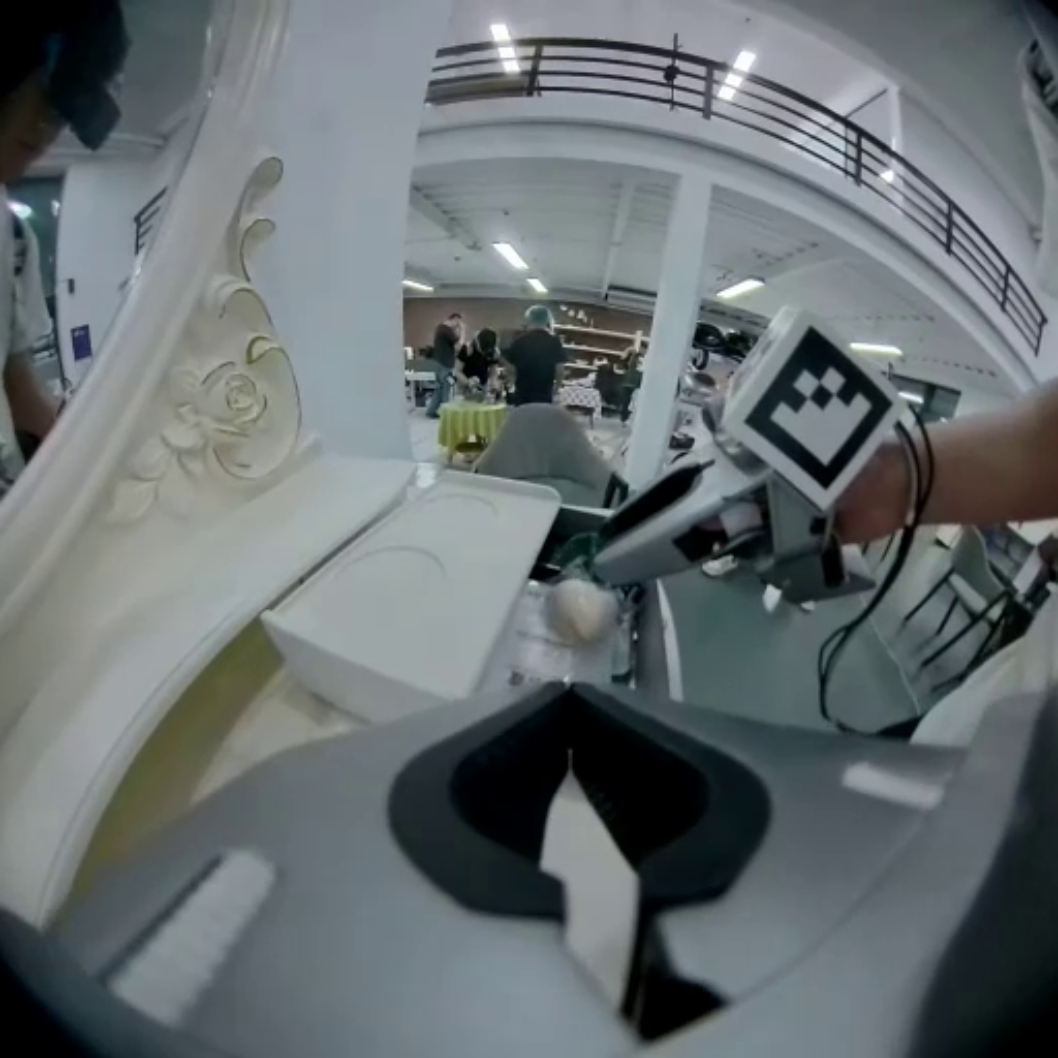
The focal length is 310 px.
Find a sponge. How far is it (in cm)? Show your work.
Pixel: (579, 606)
Opposite edges: (548, 612), (618, 612)
Apparent size = 618 - 548 = 70 px
Physical size ~ 5.9 cm
Depth = focal length * physical size / apparent size = 310 * 5.9 / 70 = 26.1 cm
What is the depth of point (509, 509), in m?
0.307
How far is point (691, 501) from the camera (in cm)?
16.7
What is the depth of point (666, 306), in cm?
189.4
